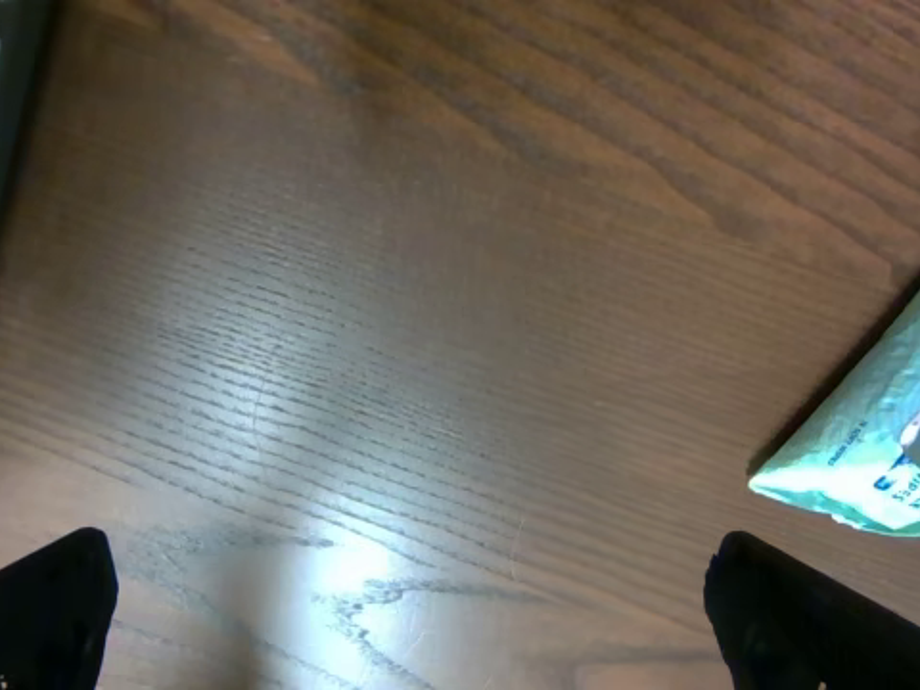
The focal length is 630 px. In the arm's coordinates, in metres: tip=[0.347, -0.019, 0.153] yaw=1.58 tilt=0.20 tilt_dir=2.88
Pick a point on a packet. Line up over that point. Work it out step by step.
Packet: at (901, 434)
Spot straight below the gripper: (382, 325)
Offset right in the image ≈ 0.198 m
Offset up in the image ≈ -0.033 m
Image right, in the arm's axes = (cos(yaw), sin(yaw)) = (cos(1.58), sin(1.58)) = (-0.009, 1.000)
Image up, in the arm's axes = (-sin(yaw), cos(yaw)) = (-1.000, -0.009)
Move = offset right × image right + offset up × image up = 0.198 × (-0.009, 1.000) + (-0.033) × (-1.000, -0.009) = (0.031, 0.198) m
Target = tip + move = (0.347, -0.019) + (0.031, 0.198) = (0.378, 0.179) m
Length of the move = √(0.031² + 0.198²) = 0.200 m
Lined up before moving (within 0.02 m)? 0.200 ≥ 0.02, so no
